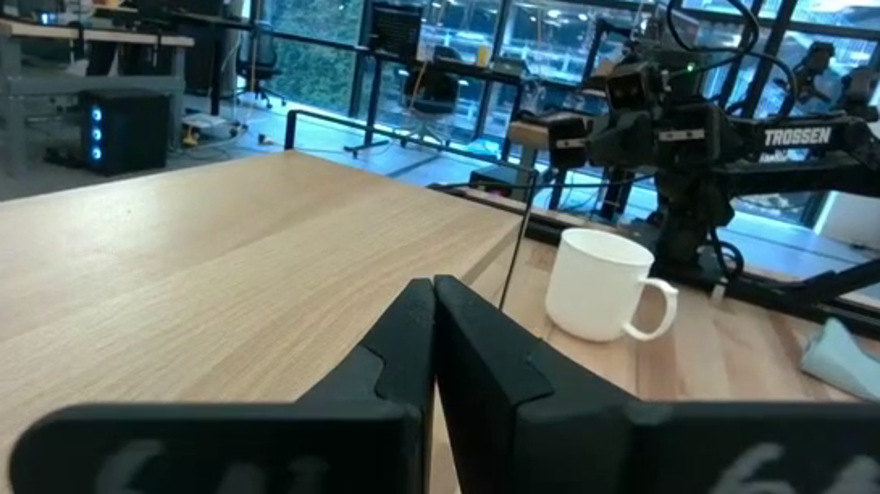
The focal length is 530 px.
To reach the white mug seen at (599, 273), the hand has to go right.
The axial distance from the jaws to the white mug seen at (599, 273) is 340 mm.
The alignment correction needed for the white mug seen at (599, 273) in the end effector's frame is 192 mm right and 167 mm down.
